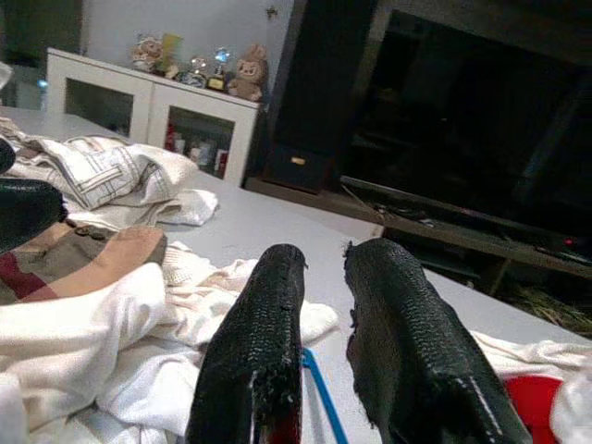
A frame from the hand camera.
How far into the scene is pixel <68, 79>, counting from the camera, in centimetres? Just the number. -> 126.3
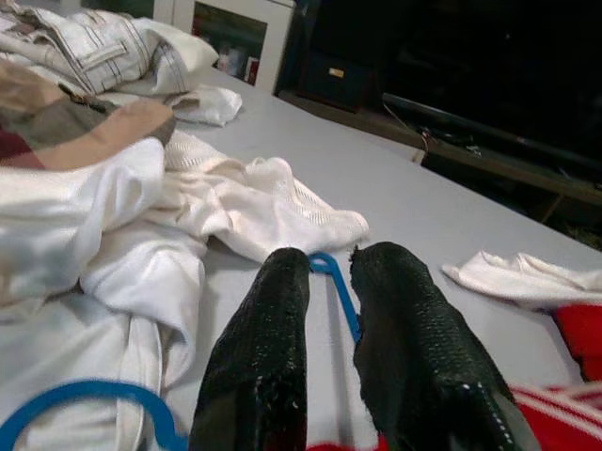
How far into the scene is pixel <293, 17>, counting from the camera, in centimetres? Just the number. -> 115.3
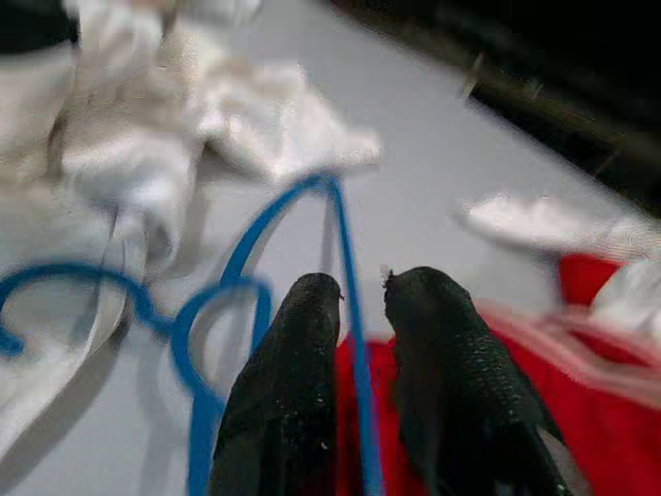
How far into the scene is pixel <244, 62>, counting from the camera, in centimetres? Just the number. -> 31.8
